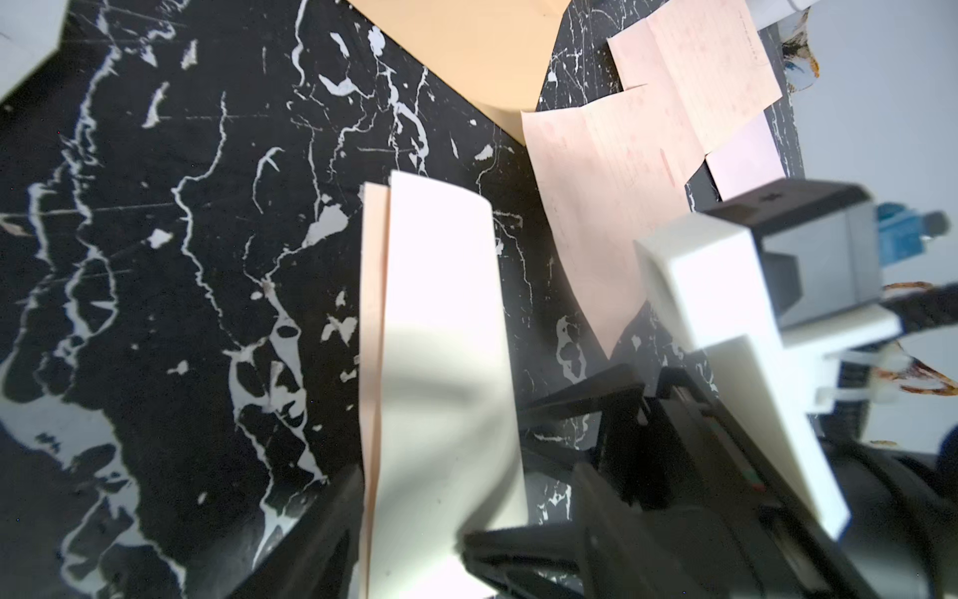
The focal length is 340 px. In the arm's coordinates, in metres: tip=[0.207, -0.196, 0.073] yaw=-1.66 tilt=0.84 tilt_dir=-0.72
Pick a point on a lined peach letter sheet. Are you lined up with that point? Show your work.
Lined peach letter sheet: at (616, 156)
Going straight down, the gripper lands at: (427, 458)
Offset right in the picture ≈ 0.171 m
Offset up in the picture ≈ 0.175 m
Picture right, in the arm's axes = (cos(yaw), sin(yaw)) = (cos(-1.66), sin(-1.66)) = (-0.089, -0.996)
Picture up, in the arm's axes = (-sin(yaw), cos(yaw)) = (0.996, -0.089)
Move = offset right · picture right + offset up · picture up = 0.171 · (-0.089, -0.996) + 0.175 · (0.996, -0.089) = (0.159, -0.186) m
New position = tip + move = (0.207, -0.196) + (0.159, -0.186) = (0.366, -0.382) m
Distance to move = √(0.159² + (-0.186)²) = 0.245 m
Lined up (within 0.02 m)? 0.245 ≥ 0.02, so no
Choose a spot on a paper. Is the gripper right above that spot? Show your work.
Paper: at (484, 44)
Going straight down, the gripper lands at: (427, 458)
Offset right in the picture ≈ 0.049 m
Offset up in the picture ≈ 0.208 m
Picture right, in the arm's axes = (cos(yaw), sin(yaw)) = (cos(-1.66), sin(-1.66)) = (-0.089, -0.996)
Picture up, in the arm's axes = (-sin(yaw), cos(yaw)) = (0.996, -0.089)
Move = offset right · picture right + offset up · picture up = 0.049 · (-0.089, -0.996) + 0.208 · (0.996, -0.089) = (0.203, -0.067) m
New position = tip + move = (0.207, -0.196) + (0.203, -0.067) = (0.410, -0.263) m
Distance to move = √(0.203² + (-0.067)²) = 0.214 m
Lined up (within 0.02 m)? 0.214 ≥ 0.02, so no
